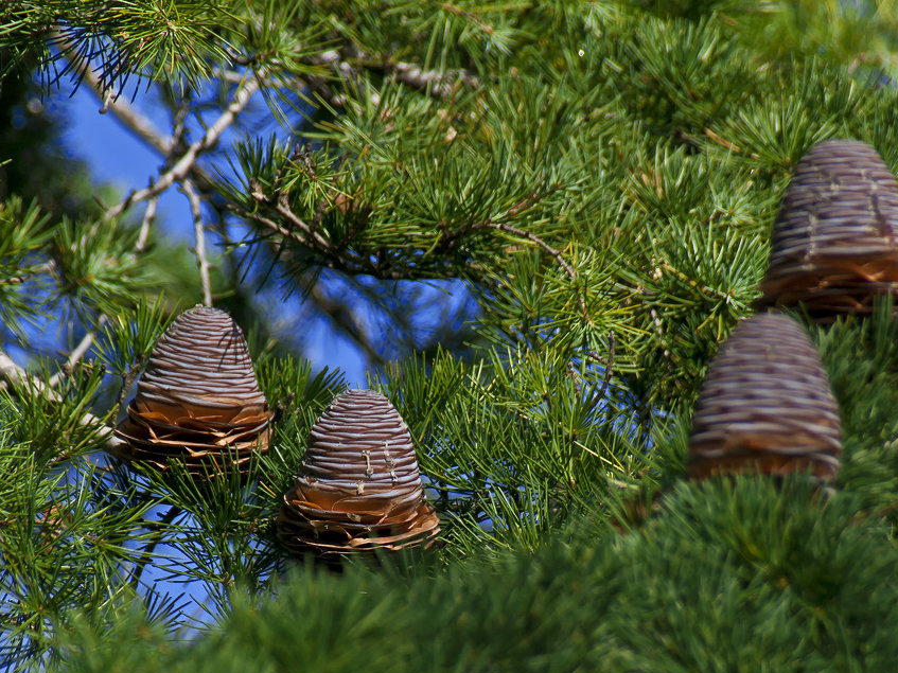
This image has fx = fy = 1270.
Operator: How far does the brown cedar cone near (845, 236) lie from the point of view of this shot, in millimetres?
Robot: roughly 476 mm
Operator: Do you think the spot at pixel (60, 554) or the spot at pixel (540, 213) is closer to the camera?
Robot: the spot at pixel (60, 554)
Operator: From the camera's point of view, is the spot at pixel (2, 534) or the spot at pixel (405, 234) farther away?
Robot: the spot at pixel (405, 234)
